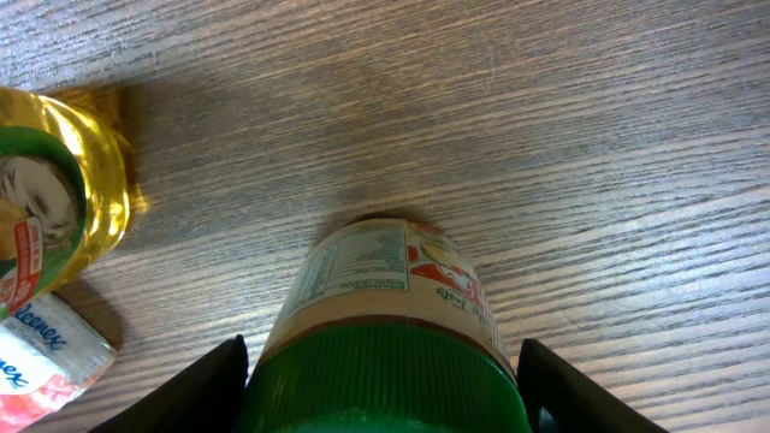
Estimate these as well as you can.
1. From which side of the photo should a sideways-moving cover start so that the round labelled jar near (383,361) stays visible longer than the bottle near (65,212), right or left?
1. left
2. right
1
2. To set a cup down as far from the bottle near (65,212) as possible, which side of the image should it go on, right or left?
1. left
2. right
2
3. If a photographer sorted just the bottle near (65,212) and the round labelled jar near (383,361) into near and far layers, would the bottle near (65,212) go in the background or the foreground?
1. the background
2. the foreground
1
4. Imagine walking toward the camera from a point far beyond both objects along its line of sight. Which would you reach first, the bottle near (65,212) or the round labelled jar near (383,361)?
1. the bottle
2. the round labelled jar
1
